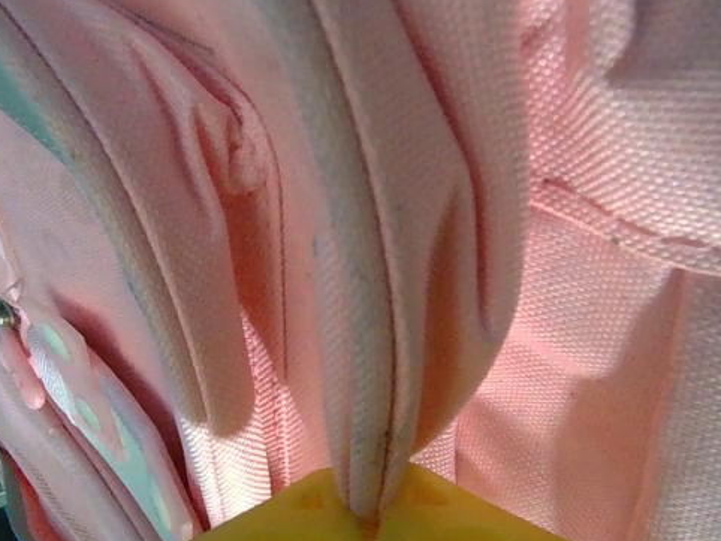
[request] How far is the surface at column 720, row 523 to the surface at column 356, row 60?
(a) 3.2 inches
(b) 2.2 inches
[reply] (a)
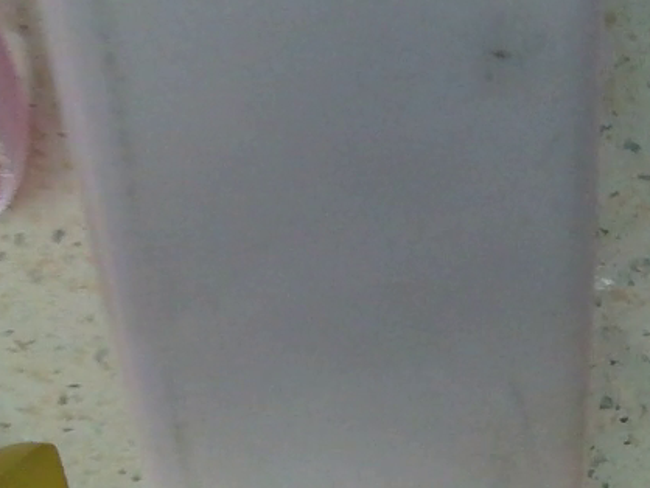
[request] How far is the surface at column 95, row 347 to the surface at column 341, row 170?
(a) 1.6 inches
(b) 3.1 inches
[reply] (b)
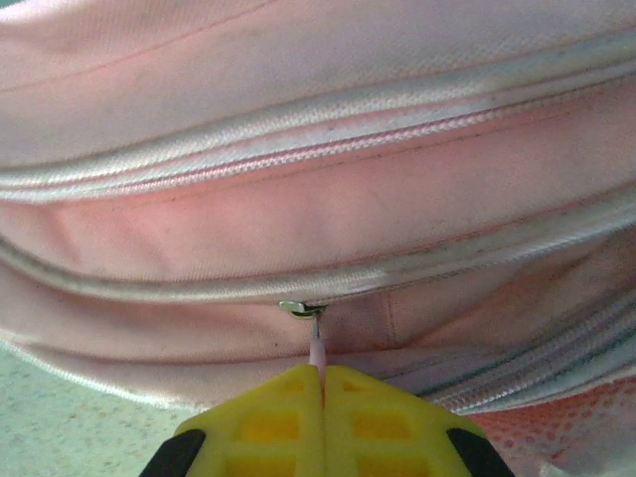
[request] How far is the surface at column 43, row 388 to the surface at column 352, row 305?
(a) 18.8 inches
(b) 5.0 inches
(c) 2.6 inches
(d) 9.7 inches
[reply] (d)
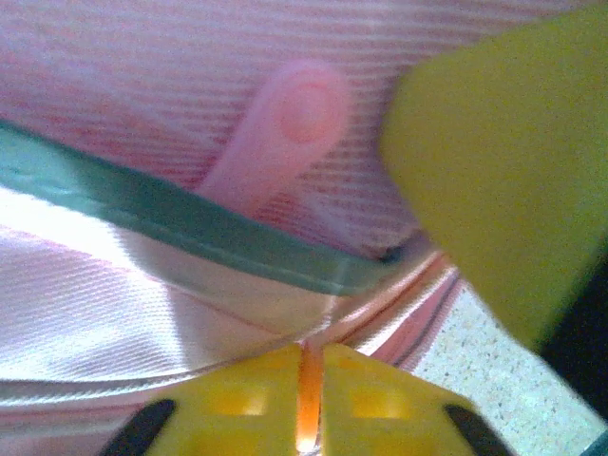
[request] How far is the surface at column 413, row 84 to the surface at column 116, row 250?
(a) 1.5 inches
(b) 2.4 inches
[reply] (b)
